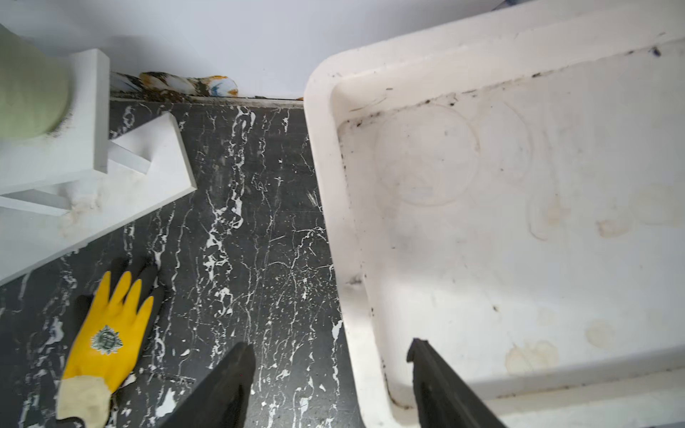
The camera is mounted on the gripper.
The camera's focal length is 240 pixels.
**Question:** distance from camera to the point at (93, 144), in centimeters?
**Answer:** It's 27 centimeters away.

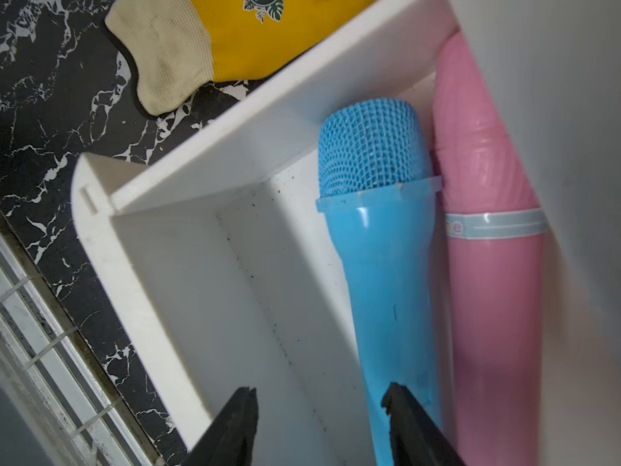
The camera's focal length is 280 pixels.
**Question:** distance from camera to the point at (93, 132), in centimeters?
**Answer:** It's 25 centimeters away.

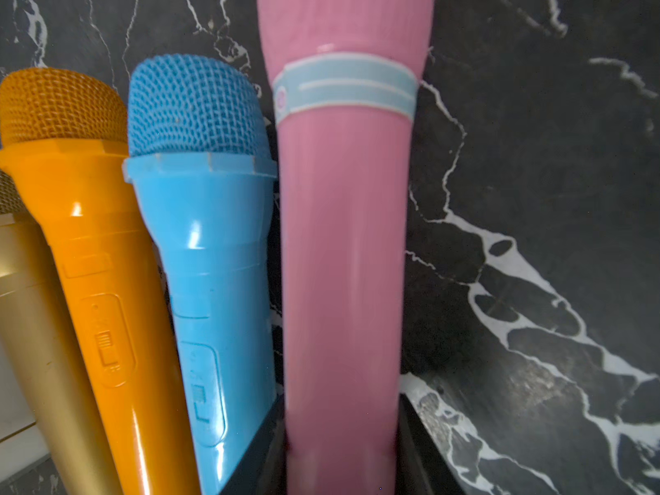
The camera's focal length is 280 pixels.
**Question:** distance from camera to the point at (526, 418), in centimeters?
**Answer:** It's 9 centimeters away.

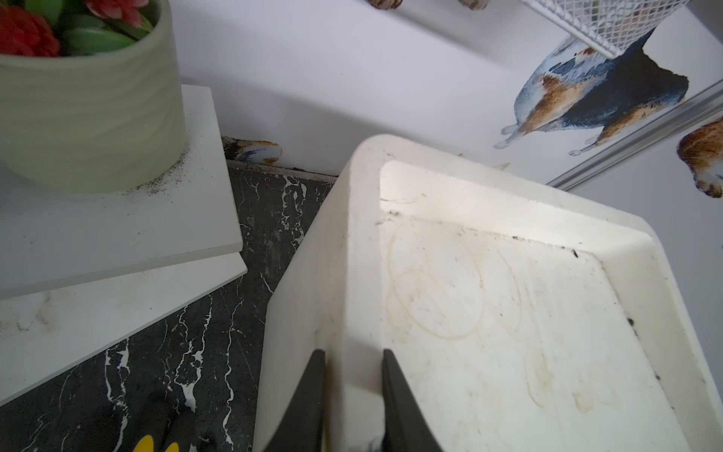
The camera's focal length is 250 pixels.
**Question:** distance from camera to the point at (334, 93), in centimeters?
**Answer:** It's 32 centimeters away.

